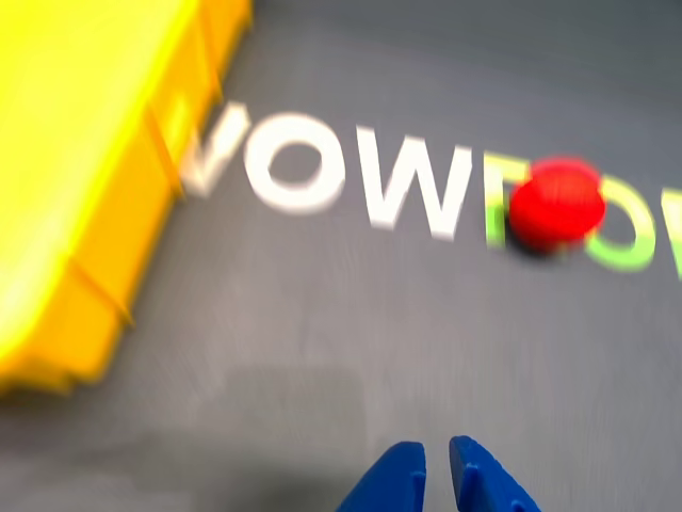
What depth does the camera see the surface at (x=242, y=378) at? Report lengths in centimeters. Roughly 16 cm.
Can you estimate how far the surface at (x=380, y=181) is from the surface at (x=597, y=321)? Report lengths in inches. Roughly 5 in.
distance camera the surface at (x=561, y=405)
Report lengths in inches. Roughly 7 in.
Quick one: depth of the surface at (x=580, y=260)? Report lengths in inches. Roughly 8 in.
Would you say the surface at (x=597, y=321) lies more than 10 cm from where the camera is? Yes.
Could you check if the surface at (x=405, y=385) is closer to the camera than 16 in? Yes.
